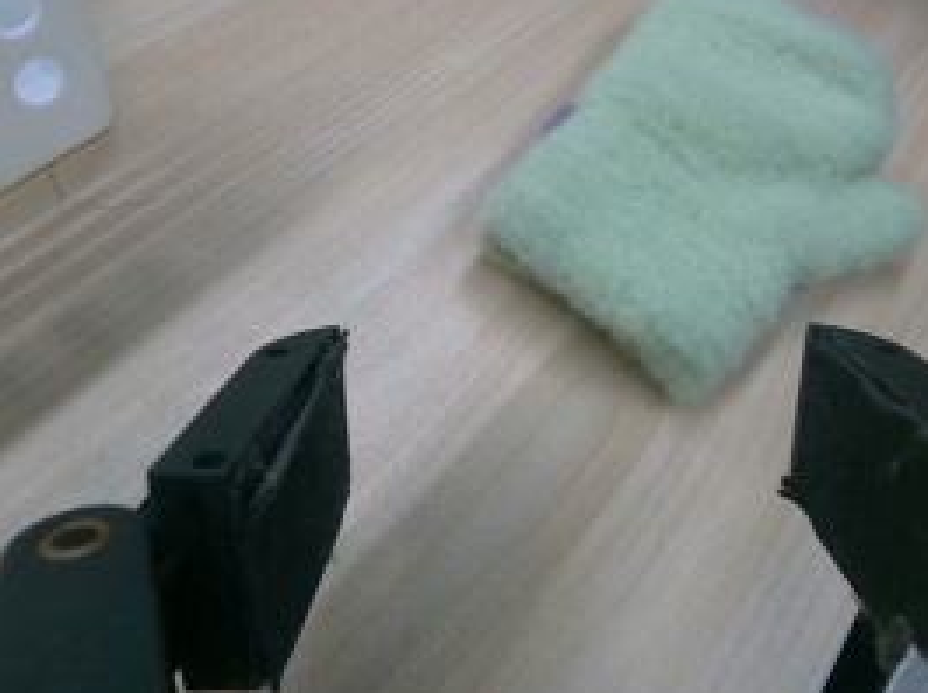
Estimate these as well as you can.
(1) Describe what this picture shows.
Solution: A fuzzy pale green mitten lies on a light wood-grain surface, with the dark jaws of a gripper in the foreground and the corner of a pale plate with round holes or spots at the upper left.
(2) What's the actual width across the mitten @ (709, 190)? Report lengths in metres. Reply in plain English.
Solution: That'd be about 0.072 meters.
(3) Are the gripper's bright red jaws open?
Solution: The jaws are open, but they are black or very dark, not bright red.
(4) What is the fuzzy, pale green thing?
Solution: It looks like a mitten.
